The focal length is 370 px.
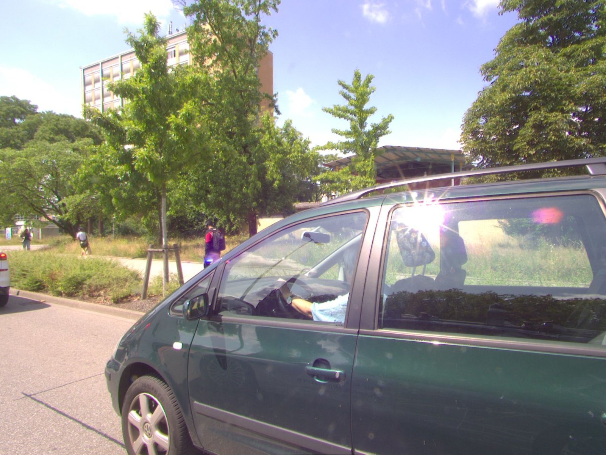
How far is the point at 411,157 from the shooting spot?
4177 centimetres

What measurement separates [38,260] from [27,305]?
9.72 feet

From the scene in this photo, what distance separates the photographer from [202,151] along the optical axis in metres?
8.50

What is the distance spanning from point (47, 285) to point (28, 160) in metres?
22.7

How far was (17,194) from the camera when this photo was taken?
26.6 m

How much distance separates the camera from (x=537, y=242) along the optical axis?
125cm

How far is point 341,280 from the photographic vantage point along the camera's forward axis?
11.1 feet

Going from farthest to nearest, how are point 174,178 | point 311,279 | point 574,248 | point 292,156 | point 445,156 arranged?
point 445,156 > point 292,156 > point 174,178 > point 311,279 > point 574,248

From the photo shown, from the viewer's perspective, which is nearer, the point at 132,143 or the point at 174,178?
the point at 132,143

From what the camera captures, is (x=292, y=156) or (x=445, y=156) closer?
(x=292, y=156)

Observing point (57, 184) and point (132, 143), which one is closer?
point (132, 143)

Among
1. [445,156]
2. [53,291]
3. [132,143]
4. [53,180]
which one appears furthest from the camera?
[445,156]

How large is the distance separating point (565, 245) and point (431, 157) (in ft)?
154

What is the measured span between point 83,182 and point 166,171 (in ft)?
40.9

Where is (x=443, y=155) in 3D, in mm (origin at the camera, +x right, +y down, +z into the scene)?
(15355, -7558, 39904)

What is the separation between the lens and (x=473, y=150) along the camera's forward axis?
13301 mm

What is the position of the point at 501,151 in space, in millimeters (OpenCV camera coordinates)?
(7806, -2868, 14223)

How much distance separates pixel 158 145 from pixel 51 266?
4.99 m

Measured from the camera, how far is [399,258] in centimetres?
161

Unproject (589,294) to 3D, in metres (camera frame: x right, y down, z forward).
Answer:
(1.87, 0.42, 2.32)

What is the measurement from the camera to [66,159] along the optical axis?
27.9 metres

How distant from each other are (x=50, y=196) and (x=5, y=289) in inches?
1198

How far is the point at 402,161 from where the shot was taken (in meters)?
48.1
